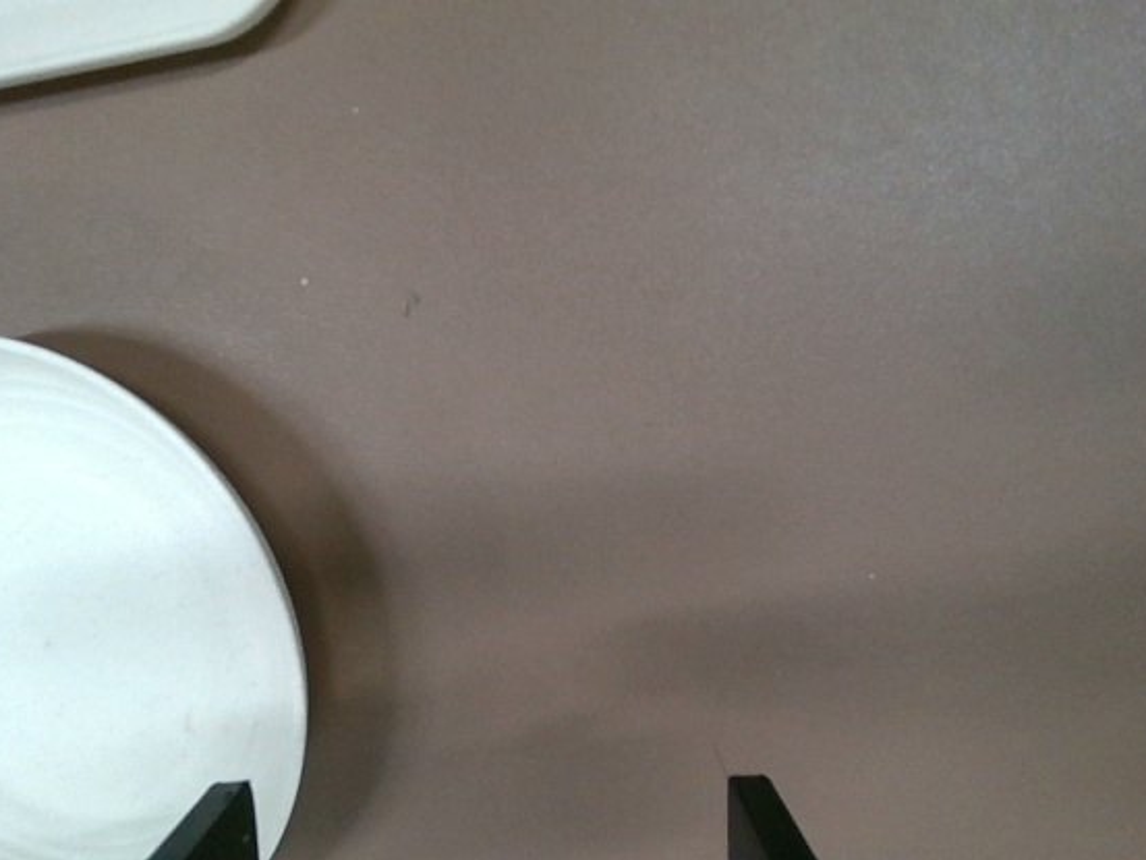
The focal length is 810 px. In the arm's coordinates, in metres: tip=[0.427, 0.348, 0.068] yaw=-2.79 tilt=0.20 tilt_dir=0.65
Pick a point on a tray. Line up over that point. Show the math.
Tray: at (44, 42)
Where the gripper would land: (552, 666)
Gap right in the image ≈ -0.138 m
Gap up in the image ≈ 0.174 m
Image right, in the arm's axes = (cos(yaw), sin(yaw)) = (cos(-2.79), sin(-2.79)) = (-0.939, -0.344)
Image up, in the arm's axes = (-sin(yaw), cos(yaw)) = (0.344, -0.939)
Move = gap right × image right + gap up × image up = -0.138 × (-0.939, -0.344) + 0.174 × (0.344, -0.939) = (0.189, -0.116) m
New position = tip + move = (0.427, 0.348) + (0.189, -0.116) = (0.616, 0.232) m
Distance to move = √(0.189² + (-0.116)²) = 0.222 m
Lined up to begin with (within 0.02 m)? 0.222 ≥ 0.02, so no
